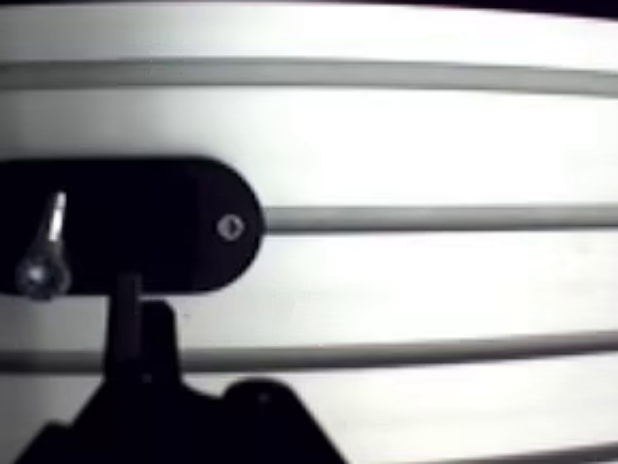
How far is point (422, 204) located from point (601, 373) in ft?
0.357

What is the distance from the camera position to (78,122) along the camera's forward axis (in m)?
0.261

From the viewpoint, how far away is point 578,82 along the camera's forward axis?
0.298 meters

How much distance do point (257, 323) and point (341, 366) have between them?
3.7 centimetres

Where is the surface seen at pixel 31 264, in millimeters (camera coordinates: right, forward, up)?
(-75, 214, -9)

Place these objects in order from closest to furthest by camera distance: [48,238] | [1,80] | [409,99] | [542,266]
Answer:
1. [48,238]
2. [1,80]
3. [409,99]
4. [542,266]

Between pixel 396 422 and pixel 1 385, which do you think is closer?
pixel 1 385

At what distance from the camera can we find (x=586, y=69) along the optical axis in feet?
0.960

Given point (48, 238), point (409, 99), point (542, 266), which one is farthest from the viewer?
point (542, 266)

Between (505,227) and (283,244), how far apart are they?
85 millimetres

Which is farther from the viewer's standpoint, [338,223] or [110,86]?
[338,223]

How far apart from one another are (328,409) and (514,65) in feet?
0.464

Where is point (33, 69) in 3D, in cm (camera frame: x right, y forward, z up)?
(-9.2, 26.2, 5.5)

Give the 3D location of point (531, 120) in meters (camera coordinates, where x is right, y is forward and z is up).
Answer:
(0.082, 0.291, 0.040)

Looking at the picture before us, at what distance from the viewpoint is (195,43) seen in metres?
0.264

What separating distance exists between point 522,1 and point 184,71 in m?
0.125

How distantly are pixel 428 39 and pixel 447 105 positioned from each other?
0.024m

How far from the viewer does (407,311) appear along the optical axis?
0.968 ft

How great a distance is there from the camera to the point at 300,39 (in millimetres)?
270

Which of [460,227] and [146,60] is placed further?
[460,227]

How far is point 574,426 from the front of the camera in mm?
319

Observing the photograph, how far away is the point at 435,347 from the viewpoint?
0.306m

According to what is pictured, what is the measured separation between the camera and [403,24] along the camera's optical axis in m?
0.276
